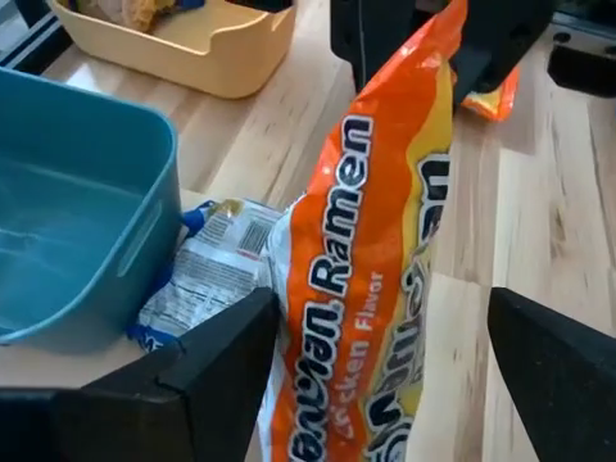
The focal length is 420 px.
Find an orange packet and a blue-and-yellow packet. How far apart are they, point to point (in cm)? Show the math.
Orange packet: pixel (367, 244), depth ≈ 8.8 cm
Blue-and-yellow packet: pixel (214, 257), depth ≈ 25.1 cm
Offset in the image plane ≈ 8.6 cm
Depth offset = 25.1 − 8.8 = 16.3 cm
Total distance = √(offset in the image plane² + depth offset²) = √(8.6² + 16.3²) = 18.4 cm
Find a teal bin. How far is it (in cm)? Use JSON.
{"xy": [14, 244], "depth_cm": 27.1}
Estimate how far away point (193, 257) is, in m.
0.249
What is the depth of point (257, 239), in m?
0.261
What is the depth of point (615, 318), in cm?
29.6
